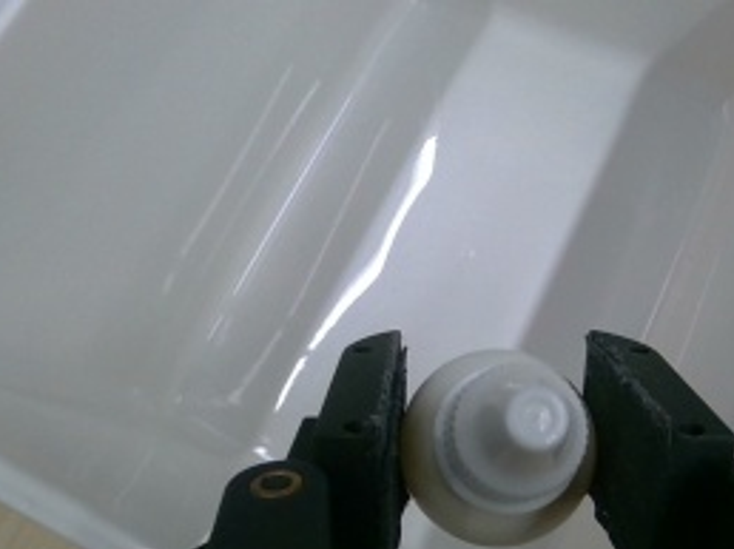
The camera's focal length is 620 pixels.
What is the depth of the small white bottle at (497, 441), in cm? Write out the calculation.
Actual size: about 2.8 cm
Endpoints: (497, 351), (497, 544)
Size in pixels = 544 - 351 = 193 px
Depth = focal length * actual size / size in pixels = 620 * 2.8 / 193 = 9.0 cm
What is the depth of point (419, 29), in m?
0.27
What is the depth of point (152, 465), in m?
0.23
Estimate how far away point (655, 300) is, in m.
0.23
